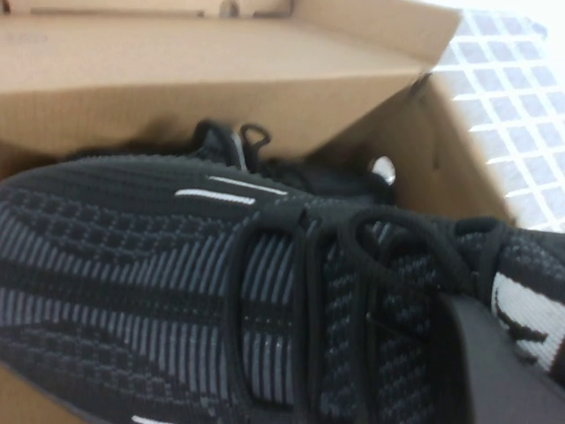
Input: Tell me how far it is between point <458, 124> and the box wall located at <177, 80>. Roughly is fine. Write numbers in words.
Output: One hundred eighty-eight millimetres
Input: Tell me how far it is between point <410, 185> and point <224, 121>. Roughly is fine. Write numbers in words.
Output: One hundred forty-nine millimetres
Input: Tell me how far it is between point <379, 98> and point <443, 99>. Roughly is fine. Write numbers in words.
Output: Forty-three millimetres
Input: Tell me how far it is between point <252, 116> and point <144, 81>. Roughly is fine. Write numbers in words.
Output: Seventy-nine millimetres
Input: I'm trying to figure out if point <410, 185> or the box wall located at <177, 80> is closer to the camera. Which?
Output: The box wall located at <177, 80>
